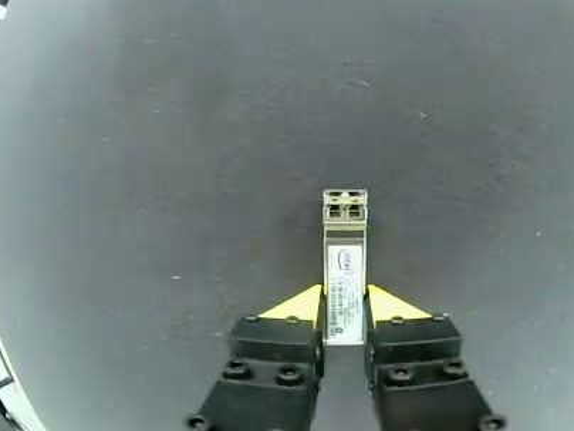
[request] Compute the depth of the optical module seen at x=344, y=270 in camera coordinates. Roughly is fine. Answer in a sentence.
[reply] I'd estimate 10 cm.
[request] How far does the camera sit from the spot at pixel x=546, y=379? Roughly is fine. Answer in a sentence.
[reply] I'd estimate 9 cm.
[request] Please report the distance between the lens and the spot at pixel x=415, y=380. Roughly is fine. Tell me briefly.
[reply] Roughly 6 cm.
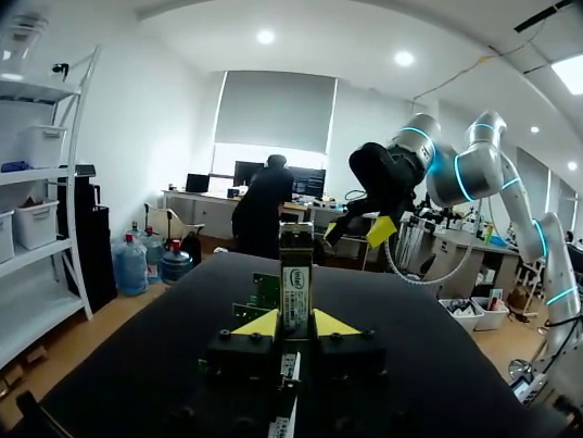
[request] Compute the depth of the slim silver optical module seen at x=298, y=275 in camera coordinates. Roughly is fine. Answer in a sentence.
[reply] I'd estimate 11 cm.
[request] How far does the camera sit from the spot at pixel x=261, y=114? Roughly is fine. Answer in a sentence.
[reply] I'd estimate 293 cm.
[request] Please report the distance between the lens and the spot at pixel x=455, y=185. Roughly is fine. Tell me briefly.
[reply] Roughly 36 cm.
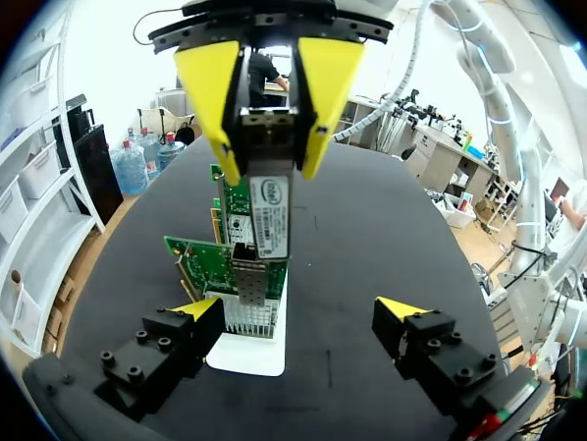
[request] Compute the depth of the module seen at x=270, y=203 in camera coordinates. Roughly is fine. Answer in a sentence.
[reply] I'd estimate 6 cm.
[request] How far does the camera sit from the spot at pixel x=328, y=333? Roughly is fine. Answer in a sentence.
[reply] I'd estimate 21 cm.
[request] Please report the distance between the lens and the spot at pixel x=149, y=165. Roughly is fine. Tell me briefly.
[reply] Roughly 151 cm.
